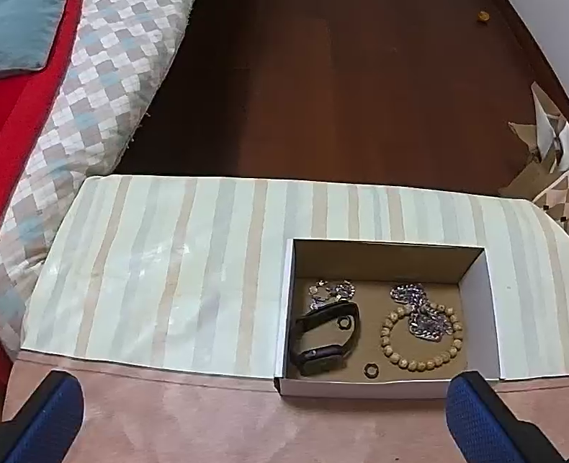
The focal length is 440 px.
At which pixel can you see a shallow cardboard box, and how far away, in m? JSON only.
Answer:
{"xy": [487, 319], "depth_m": 0.340}

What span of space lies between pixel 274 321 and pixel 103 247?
0.661 ft

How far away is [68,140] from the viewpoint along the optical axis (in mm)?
512

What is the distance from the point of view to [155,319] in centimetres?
40.5

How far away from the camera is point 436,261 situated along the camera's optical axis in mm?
385

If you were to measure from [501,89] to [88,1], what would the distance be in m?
1.211

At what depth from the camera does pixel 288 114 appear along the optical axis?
1180 mm

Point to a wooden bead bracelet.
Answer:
(422, 340)

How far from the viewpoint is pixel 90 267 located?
43.5 centimetres

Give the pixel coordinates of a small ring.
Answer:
(370, 371)

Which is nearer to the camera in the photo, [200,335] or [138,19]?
[200,335]

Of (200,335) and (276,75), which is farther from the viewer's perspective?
(276,75)

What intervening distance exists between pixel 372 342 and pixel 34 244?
0.374m

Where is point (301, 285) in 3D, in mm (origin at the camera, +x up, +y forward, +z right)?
(-51, 421, 16)

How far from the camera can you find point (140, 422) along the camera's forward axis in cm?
35.2

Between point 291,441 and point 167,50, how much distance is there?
626 mm

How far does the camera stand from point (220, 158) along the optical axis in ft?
3.592

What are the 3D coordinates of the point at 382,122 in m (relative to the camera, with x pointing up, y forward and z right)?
(0.298, 1.165, 0.270)

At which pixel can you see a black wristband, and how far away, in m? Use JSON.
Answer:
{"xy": [325, 337], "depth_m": 0.393}

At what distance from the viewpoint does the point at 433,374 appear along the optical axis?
372mm

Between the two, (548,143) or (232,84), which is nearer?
(548,143)
